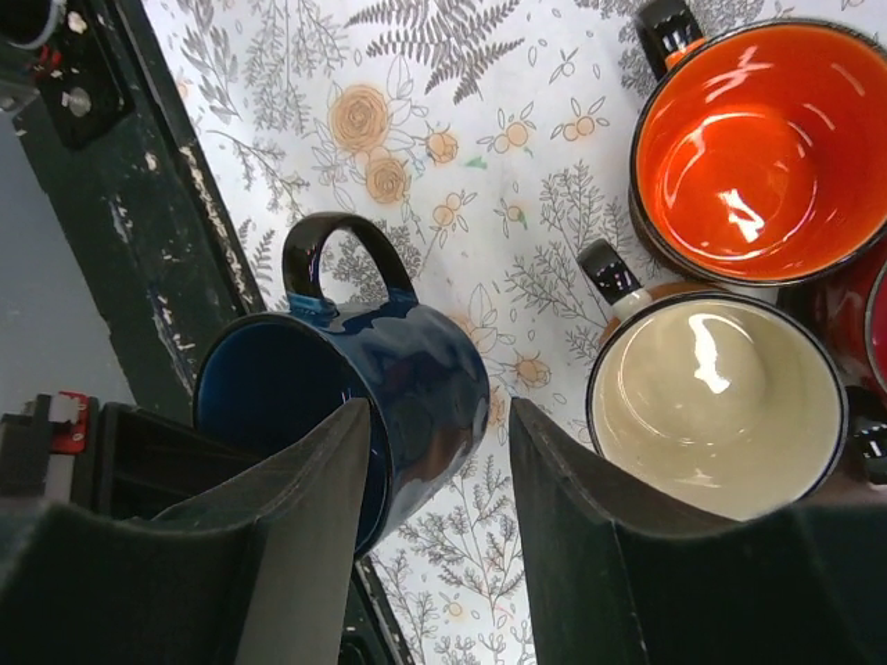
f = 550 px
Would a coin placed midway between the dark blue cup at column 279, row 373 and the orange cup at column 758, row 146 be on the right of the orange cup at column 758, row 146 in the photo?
No

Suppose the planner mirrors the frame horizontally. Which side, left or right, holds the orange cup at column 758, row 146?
Left

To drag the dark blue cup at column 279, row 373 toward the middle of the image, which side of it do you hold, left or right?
Right

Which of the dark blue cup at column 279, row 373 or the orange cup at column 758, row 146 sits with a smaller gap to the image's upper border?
The orange cup

